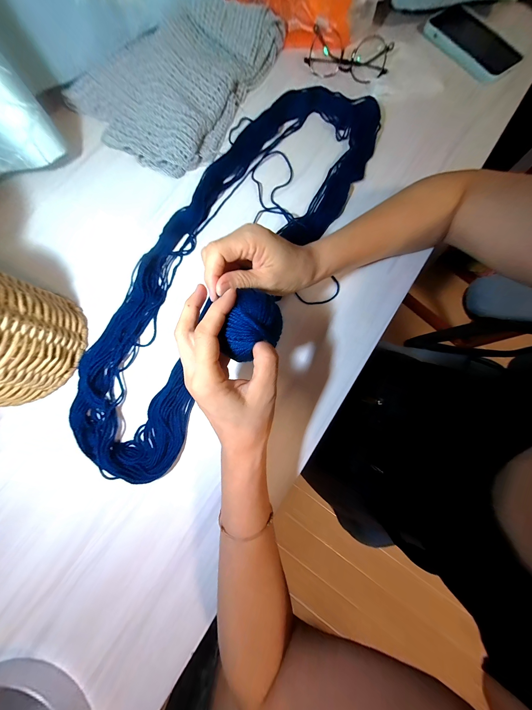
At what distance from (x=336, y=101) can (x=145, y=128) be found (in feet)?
0.954

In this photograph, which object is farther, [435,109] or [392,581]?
[392,581]

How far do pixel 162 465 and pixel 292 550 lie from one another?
1024 mm

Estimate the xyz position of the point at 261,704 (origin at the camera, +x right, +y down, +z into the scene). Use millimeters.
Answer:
(-4, 276, 178)

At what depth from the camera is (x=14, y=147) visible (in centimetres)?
28.7

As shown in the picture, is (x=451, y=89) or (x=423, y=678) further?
(x=451, y=89)

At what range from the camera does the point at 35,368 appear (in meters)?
0.239

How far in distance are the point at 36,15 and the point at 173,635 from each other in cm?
78.9

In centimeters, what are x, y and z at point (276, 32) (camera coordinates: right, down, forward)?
(1.6, -51.2, 35.7)

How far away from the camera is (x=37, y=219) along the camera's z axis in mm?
328

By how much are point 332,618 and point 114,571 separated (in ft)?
3.649

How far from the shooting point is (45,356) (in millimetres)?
243

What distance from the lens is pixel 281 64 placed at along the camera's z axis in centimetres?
37.3

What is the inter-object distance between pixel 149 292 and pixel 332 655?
0.403m

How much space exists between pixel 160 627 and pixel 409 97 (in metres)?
0.801

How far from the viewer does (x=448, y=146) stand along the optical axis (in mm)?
431

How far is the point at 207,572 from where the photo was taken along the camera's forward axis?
247 millimetres

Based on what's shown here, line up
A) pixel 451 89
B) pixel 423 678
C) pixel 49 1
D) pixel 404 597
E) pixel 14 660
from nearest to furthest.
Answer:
pixel 423 678 < pixel 14 660 < pixel 49 1 < pixel 451 89 < pixel 404 597

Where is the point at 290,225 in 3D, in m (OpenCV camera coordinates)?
(0.034, -0.180, 0.312)

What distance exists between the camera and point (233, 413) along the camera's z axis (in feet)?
0.550

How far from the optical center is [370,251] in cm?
25.5

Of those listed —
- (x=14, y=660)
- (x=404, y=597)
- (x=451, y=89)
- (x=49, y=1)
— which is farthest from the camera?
(x=404, y=597)
